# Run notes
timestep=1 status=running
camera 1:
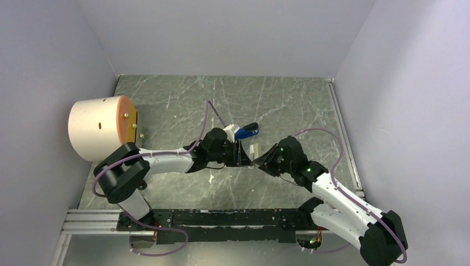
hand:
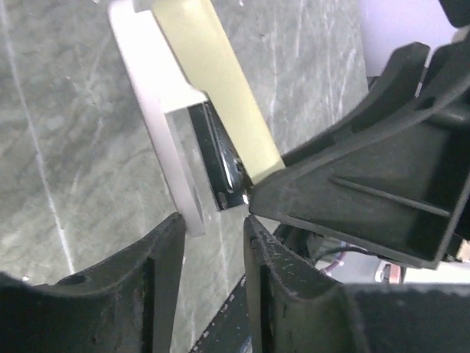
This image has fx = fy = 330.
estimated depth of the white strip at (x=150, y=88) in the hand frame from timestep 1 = 0.128 metres
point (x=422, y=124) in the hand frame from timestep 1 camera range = 0.137 metres
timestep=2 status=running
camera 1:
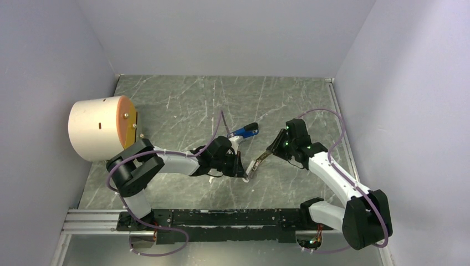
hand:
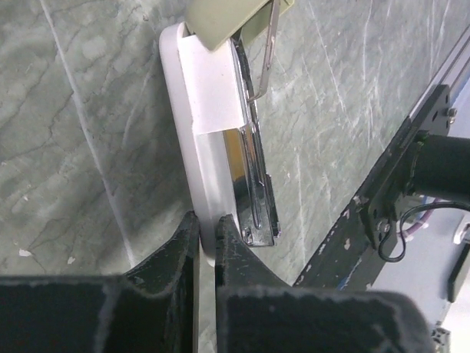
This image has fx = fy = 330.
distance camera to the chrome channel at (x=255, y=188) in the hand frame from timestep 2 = 0.143 metres
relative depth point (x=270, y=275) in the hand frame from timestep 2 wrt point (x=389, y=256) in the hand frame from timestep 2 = -0.272 metres
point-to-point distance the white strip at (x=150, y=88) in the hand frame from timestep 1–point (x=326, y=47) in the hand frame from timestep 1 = 0.340 metres
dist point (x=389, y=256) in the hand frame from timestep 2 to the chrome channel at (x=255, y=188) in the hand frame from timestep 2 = 0.272 metres
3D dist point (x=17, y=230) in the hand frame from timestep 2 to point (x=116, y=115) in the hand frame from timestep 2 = 0.056 metres
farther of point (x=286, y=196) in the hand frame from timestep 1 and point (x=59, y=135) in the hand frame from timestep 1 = point (x=59, y=135) in the hand frame from timestep 1
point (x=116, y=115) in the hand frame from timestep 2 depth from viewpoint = 0.134 metres
